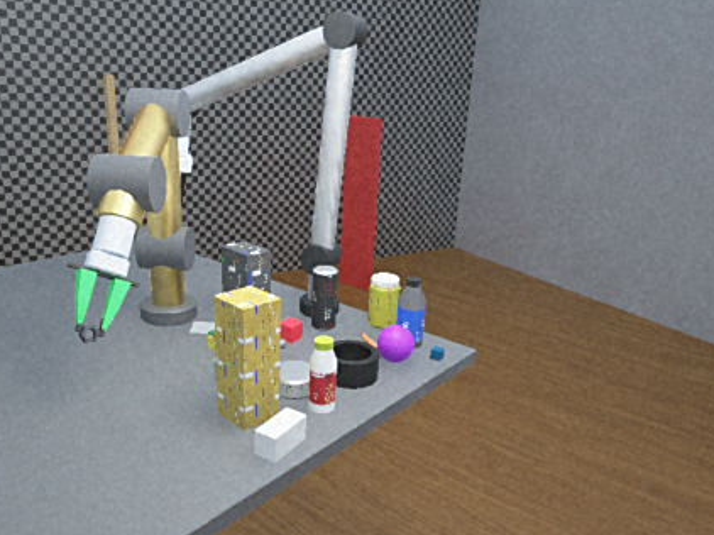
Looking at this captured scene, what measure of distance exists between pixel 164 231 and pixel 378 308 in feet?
1.57

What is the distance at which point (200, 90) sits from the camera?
4.391 ft

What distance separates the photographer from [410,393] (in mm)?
1076

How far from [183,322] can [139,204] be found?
0.38 meters

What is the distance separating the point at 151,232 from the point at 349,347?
0.48 meters

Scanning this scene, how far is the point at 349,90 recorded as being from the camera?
4.063 feet

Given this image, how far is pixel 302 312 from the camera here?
138.4 centimetres

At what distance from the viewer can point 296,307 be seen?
143.2 centimetres

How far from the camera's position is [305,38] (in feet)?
4.03

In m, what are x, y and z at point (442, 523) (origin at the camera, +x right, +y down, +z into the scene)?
(0.284, 0.853, 2.019)

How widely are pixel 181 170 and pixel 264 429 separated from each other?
2.539 ft

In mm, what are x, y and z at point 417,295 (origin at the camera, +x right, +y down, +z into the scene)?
(120, 56, 1221)

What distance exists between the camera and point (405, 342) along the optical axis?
114.8 centimetres

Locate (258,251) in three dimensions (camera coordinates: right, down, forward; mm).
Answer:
(-209, -34, 1272)

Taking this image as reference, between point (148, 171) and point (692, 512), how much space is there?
2.17m

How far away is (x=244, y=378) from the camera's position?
0.90m

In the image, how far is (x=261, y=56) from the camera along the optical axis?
127.3cm
